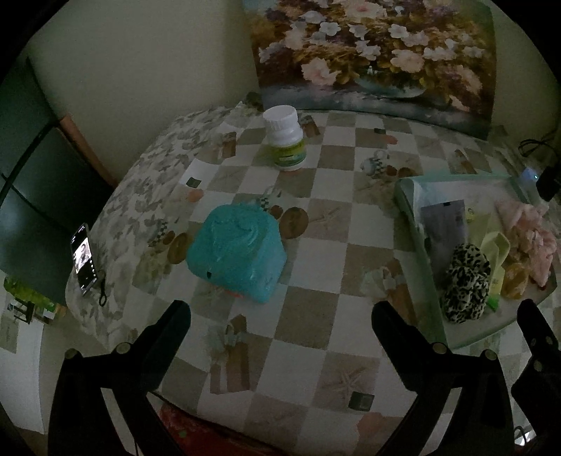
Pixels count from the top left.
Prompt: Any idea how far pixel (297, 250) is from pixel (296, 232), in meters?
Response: 0.027 m

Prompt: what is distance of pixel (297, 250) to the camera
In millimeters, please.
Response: 273 mm

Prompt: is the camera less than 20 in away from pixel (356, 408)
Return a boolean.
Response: True

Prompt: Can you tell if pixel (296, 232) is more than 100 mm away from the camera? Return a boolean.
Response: True

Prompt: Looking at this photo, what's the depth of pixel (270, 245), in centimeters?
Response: 19.5 cm

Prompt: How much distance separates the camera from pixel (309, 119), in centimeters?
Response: 42.2 cm

